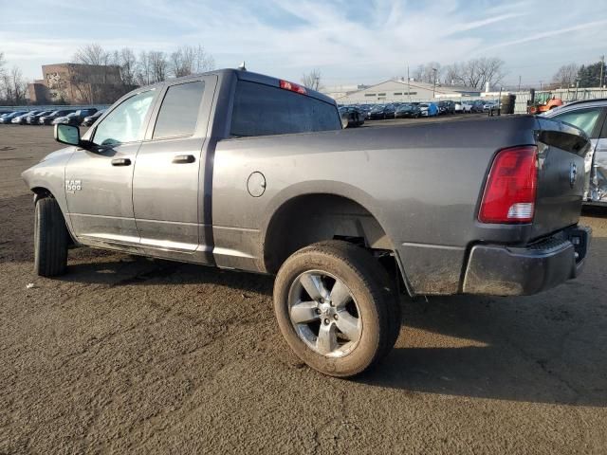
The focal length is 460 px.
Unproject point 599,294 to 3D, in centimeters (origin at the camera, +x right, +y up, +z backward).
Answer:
(262, -59, -411)

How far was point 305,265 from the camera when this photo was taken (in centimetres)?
281

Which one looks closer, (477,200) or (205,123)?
(477,200)

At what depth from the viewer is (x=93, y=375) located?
2.89m

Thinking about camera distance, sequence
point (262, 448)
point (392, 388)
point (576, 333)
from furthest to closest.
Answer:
point (576, 333)
point (392, 388)
point (262, 448)

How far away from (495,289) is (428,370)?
835 mm

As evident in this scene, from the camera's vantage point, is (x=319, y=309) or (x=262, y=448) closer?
(x=262, y=448)

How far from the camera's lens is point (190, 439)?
7.58ft

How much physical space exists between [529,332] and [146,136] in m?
3.43

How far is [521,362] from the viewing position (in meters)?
3.02

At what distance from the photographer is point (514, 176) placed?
2.26m

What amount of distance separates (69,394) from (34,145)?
26.6 meters

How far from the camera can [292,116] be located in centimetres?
411

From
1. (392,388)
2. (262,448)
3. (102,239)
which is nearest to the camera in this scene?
(262,448)

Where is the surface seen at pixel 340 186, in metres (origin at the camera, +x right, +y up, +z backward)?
(0.22, 0.24, -2.69)

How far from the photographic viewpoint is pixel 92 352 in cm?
318

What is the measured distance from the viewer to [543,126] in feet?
7.89

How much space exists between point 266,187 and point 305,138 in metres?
0.40

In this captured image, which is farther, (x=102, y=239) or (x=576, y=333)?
(x=102, y=239)

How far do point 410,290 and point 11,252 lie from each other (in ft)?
17.0

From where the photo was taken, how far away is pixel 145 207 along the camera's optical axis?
3.76 metres

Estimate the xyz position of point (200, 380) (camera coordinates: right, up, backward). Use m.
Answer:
(-0.62, -0.93, -2.82)

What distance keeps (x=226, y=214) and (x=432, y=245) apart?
58.0 inches
